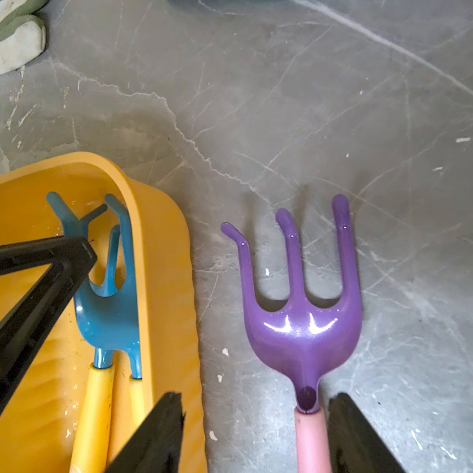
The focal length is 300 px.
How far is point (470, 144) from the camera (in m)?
0.158
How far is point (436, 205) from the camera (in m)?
0.163
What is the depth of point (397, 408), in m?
0.168
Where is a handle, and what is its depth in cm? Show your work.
Position in the image: (95, 417)
Opposite edges: (76, 432), (109, 437)
Size in pixels = √((109 − 76)² + (437 − 432)²) = 33 px
Actual size ≈ 2.4 cm
Distance from the camera = focal length × actual size ÷ size in pixels = 300 × 2.4 ÷ 33 = 21.8 cm
